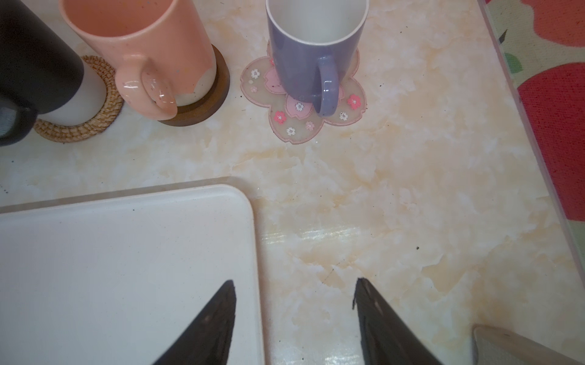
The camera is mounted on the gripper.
Need depth of point [136, 201] from the camera. [cm]
21.4
Need depth of point [216, 229] from the camera. [cm]
21.0
Need depth of point [82, 329] from the camera. [cm]
18.7
Need depth of point [230, 303] from the camera. [cm]
9.0
Need depth of point [159, 34] from the camera. [cm]
15.3
